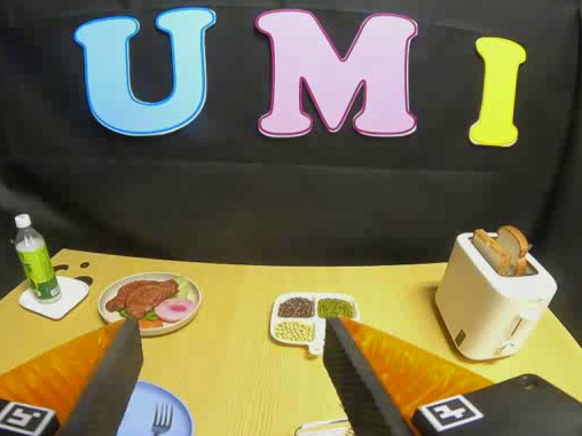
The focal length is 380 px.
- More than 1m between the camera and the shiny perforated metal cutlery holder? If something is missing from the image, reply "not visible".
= not visible
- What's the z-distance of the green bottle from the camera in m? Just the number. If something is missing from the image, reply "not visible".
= 0.599
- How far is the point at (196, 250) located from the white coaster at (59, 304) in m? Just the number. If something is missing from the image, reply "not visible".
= 0.354
